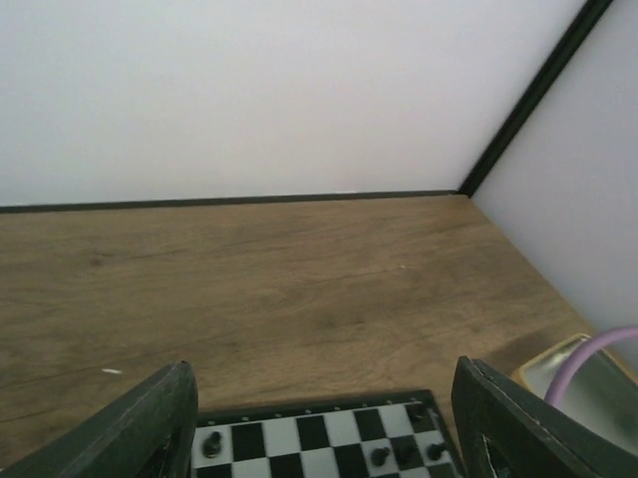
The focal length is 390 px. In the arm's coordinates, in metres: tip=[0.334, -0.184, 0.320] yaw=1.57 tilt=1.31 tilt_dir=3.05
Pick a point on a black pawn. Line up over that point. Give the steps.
Black pawn: at (380, 453)
Spot straight below the gripper: below the picture
Offset right in the picture ≈ 0.148 m
Offset up in the picture ≈ 0.101 m
Picture right, in the arm's axes = (cos(yaw), sin(yaw)) = (cos(1.57), sin(1.57)) = (0.001, 1.000)
Picture up, in the arm's axes = (-sin(yaw), cos(yaw)) = (-1.000, 0.001)
Move = offset right × picture right + offset up × picture up = 0.148 × (0.001, 1.000) + 0.101 × (-1.000, 0.001) = (-0.101, 0.148) m
Goal = tip + move = (0.334, -0.184) + (-0.101, 0.148) = (0.233, -0.036) m
Length of the move = √((-0.101)² + 0.148²) = 0.179 m
Lined up to begin with (within 0.02 m)? 0.179 ≥ 0.02, so no
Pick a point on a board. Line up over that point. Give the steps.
Board: at (326, 438)
Spot straight below the gripper: below the picture
Offset right in the picture ≈ 0.096 m
Offset up in the picture ≈ 0.112 m
Picture right, in the arm's axes = (cos(yaw), sin(yaw)) = (cos(1.57), sin(1.57)) = (0.001, 1.000)
Picture up, in the arm's axes = (-sin(yaw), cos(yaw)) = (-1.000, 0.001)
Move = offset right × picture right + offset up × picture up = 0.096 × (0.001, 1.000) + 0.112 × (-1.000, 0.001) = (-0.112, 0.096) m
Goal = tip + move = (0.334, -0.184) + (-0.112, 0.096) = (0.222, -0.088) m
Length of the move = √((-0.112)² + 0.096²) = 0.148 m
Lined up to begin with (within 0.02 m)? 0.148 ≥ 0.02, so no
